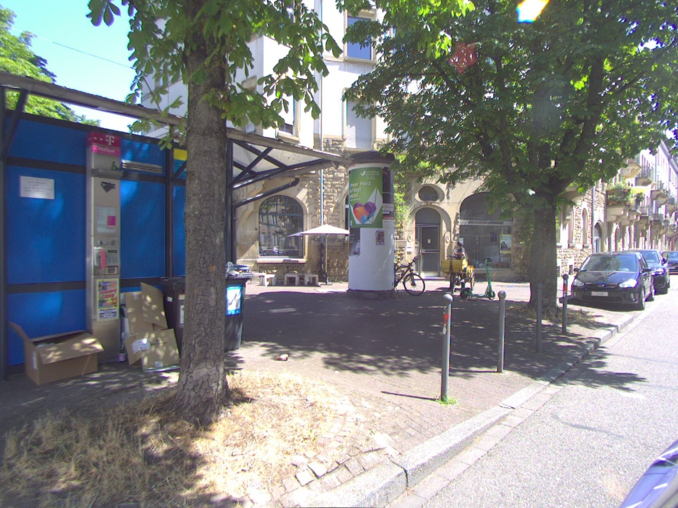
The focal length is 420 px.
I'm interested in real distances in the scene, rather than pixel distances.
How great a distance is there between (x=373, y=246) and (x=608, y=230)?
24707 mm

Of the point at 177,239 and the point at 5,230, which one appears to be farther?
the point at 177,239

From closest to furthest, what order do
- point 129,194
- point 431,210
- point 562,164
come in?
point 129,194, point 562,164, point 431,210

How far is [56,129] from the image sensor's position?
15.0ft

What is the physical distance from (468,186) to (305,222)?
24.5 ft

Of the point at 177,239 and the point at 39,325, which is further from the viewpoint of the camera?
the point at 177,239

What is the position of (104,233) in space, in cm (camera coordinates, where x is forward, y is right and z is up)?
(472, -266, 23)

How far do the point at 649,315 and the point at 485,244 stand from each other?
11.7 meters

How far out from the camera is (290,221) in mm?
21080

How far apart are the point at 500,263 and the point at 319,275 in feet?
30.6

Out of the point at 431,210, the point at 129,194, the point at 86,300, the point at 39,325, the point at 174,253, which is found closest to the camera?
the point at 39,325

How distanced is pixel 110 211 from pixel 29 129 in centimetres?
111

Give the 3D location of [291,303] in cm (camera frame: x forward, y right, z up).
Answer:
(1050, -118, -118)

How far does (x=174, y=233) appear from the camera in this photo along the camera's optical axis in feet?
18.4

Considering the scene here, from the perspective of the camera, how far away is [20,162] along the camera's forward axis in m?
4.34

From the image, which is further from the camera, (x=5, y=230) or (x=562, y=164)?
(x=562, y=164)

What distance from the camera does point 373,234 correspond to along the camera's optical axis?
39.1ft

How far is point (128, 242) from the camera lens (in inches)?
203

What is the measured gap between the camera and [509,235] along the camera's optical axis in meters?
19.3

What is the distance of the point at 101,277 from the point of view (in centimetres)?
469

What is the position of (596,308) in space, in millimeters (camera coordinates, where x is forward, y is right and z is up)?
(10536, 6388, -1313)

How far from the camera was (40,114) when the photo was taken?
14.6 feet

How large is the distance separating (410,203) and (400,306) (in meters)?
8.89
